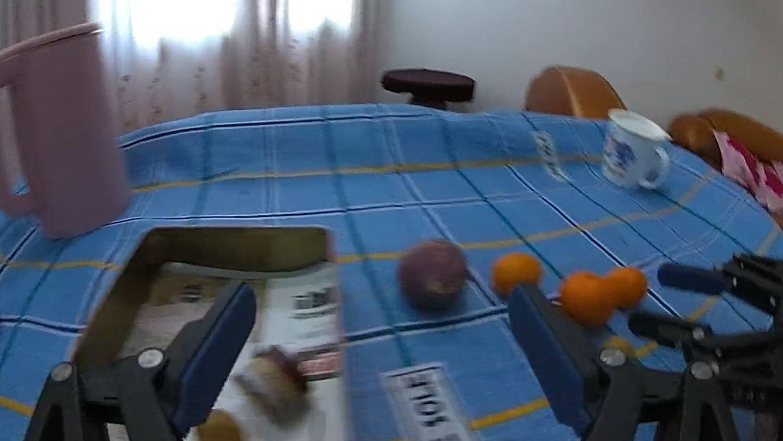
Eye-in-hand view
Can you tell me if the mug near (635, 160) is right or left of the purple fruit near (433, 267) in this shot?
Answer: Right.
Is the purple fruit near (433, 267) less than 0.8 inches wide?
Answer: No.
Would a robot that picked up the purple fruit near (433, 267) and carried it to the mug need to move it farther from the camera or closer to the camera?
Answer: Farther.
